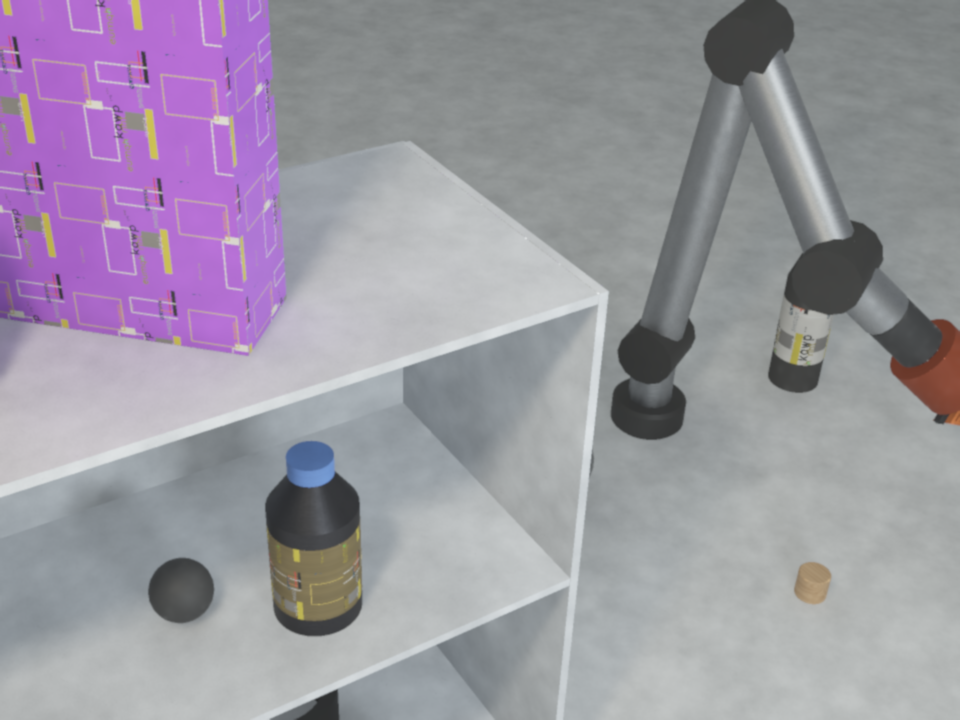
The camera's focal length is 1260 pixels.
Input: Which one is deeper in the image, the ball near 181,590 or the cylinder near 812,583?
Output: The cylinder
Input: What's the distance to the bottle near 314,544 from the camera position?
Output: About 78.8 cm
Input: From the camera's point of view, is the surface at 762,654 more than 50 cm away? Answer yes or no.
Output: Yes
Input: Could you work out the distance between the cylinder near 812,583 and the ball near 181,590?
Output: About 63.7 cm
